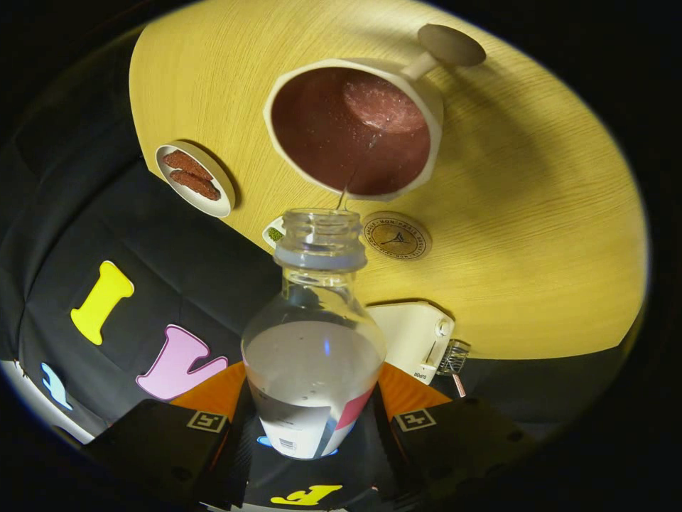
Q: From the point at 346,203, how far is the round brown coaster at 396,236 in millimetres? Roughly is fine.
A: About 81 mm
Q: The point at 186,284 and the point at 346,203: which is further from the camera?
A: The point at 186,284
Q: Does the camera see the white cup at 431,114 from a shorter distance than the point at 400,185? Return a boolean.
A: True
Q: Is the point at 476,218 farther from the camera than the point at 283,175? Return a boolean.
A: False
Q: what is distance between the point at 186,284 and the white cup at 431,114
Answer in millimetres. Roughly is fine.
A: About 702 mm
Q: Estimate the real-world distance between the point at 334,104 and the point at 400,185. Answer in millimetres. Roughly is fine.
A: About 100 mm
Q: How much farther from the viewer is the round brown coaster at 396,236 than the point at 334,104 in millimetres? Roughly is fine.
A: About 161 mm
Q: What's the camera depth reading for the point at 432,350 in millimetres? Roughly is fine.
A: About 350 mm
